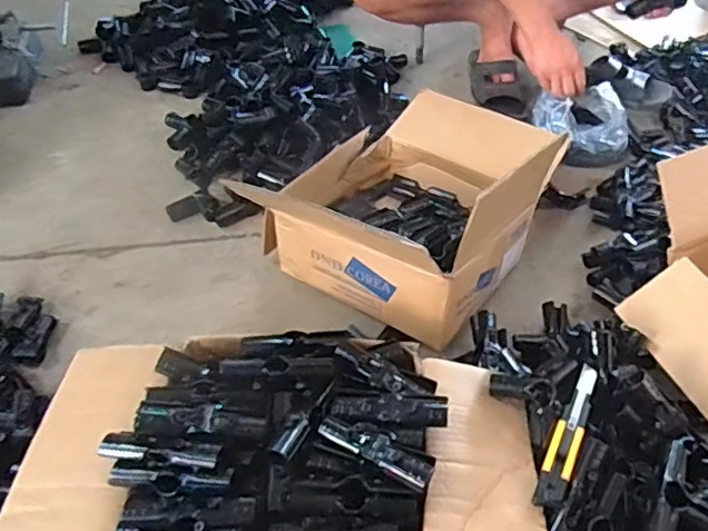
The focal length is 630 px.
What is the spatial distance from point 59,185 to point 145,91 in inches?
12.47

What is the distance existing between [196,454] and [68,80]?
1112 millimetres

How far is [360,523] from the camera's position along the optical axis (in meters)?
0.668

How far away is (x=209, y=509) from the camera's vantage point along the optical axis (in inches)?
26.51

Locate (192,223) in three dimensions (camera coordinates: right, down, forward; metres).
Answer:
(-0.285, -0.081, 1.152)

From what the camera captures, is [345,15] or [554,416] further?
[345,15]

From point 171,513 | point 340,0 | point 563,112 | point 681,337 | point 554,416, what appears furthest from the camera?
point 340,0

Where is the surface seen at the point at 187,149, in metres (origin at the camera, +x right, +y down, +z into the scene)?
(-0.319, -0.231, 1.243)

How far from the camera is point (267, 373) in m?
0.762

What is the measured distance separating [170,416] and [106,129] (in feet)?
2.801

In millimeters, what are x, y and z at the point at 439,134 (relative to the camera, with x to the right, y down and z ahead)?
(164, -251, 1165)

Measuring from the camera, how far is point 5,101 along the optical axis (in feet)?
4.639

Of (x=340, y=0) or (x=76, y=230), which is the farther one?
(x=340, y=0)

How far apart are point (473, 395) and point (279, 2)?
48.11 inches

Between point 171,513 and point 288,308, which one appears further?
point 288,308

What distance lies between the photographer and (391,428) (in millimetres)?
732

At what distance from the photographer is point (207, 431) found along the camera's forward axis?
0.706 m

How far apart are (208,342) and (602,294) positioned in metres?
0.632

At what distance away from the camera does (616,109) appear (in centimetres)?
123.7

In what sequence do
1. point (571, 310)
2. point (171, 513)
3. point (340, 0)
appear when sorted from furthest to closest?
point (340, 0)
point (571, 310)
point (171, 513)

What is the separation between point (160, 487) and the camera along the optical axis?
682 mm

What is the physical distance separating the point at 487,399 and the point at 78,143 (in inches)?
39.41

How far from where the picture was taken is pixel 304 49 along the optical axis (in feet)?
4.774
